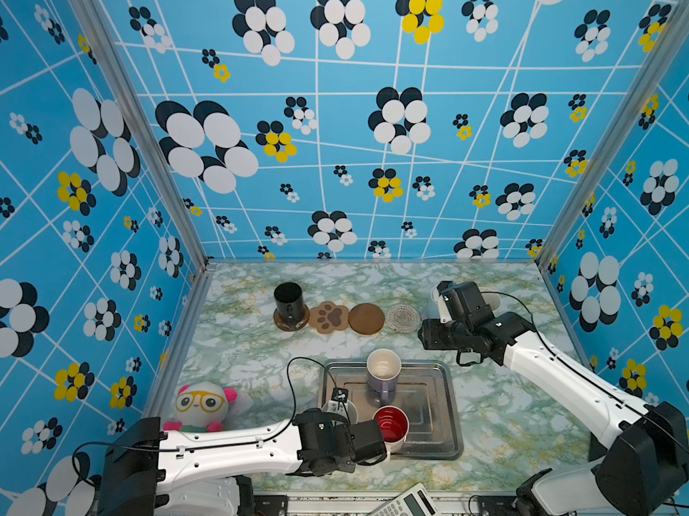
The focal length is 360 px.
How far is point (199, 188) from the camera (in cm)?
105.3
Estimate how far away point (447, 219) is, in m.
1.137
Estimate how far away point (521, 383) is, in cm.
94.2
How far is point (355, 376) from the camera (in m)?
0.970
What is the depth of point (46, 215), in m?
0.638
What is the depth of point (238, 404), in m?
0.911
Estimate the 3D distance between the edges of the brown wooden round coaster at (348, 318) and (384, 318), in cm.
10.9
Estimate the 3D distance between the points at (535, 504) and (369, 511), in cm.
33.4
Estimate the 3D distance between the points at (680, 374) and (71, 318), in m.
1.260
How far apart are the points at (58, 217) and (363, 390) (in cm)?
77.0
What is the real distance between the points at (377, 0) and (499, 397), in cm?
95.1
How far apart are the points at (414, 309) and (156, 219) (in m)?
0.790
